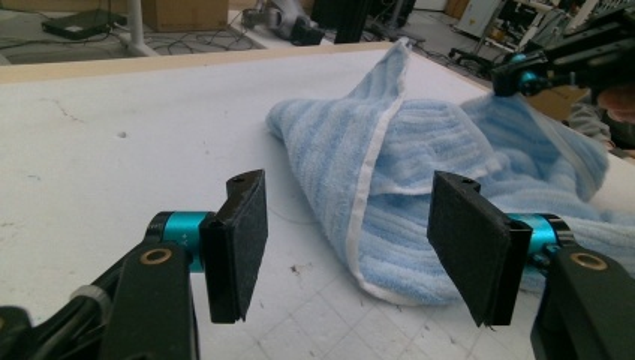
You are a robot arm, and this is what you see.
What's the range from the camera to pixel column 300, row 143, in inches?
8.3
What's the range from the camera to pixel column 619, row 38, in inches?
9.6
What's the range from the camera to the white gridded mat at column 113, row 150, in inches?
8.4
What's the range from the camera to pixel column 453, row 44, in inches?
143.8
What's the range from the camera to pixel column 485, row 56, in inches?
133.7
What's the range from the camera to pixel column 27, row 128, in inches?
8.2
